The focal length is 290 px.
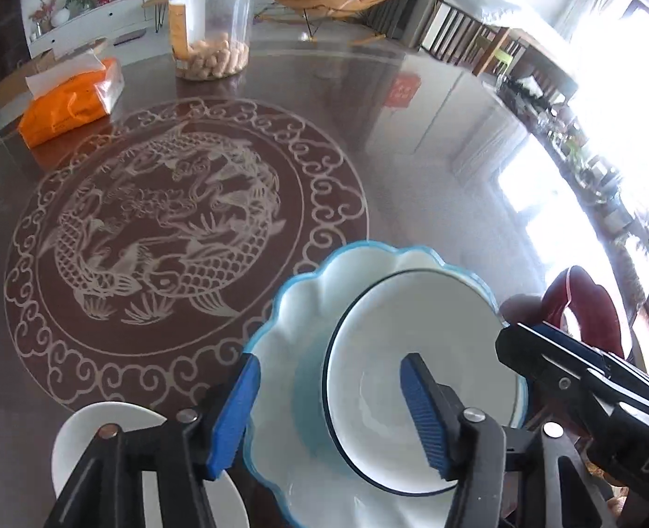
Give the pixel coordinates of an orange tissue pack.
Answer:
(68, 105)

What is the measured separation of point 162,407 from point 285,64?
0.433 metres

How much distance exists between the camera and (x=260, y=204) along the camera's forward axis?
225 mm

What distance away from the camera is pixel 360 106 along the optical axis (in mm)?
321

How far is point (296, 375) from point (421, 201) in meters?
0.198

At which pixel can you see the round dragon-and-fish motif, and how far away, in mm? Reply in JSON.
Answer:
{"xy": [175, 244], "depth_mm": 195}

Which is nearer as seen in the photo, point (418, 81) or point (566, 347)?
point (566, 347)

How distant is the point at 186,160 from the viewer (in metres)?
0.231

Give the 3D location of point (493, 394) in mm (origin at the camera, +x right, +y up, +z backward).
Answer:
(97, -73, -131)

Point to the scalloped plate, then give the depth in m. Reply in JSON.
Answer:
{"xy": [287, 333], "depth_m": 0.147}

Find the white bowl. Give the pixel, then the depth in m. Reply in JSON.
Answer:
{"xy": [377, 377], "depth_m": 0.142}

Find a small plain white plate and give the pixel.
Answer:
(87, 435)

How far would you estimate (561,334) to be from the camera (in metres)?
0.121

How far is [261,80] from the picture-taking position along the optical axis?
0.311m

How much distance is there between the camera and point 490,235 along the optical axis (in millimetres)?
269

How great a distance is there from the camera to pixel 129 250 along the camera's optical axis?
184 millimetres

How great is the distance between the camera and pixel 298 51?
372 mm

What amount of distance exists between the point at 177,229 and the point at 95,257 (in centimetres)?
7.6

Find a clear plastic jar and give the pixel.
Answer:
[211, 26]

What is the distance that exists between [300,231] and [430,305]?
0.381ft

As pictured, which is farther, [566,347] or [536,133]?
[536,133]

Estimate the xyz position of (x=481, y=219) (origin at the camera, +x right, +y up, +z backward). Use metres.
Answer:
(0.170, 0.051, -0.277)

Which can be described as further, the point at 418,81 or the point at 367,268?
the point at 418,81
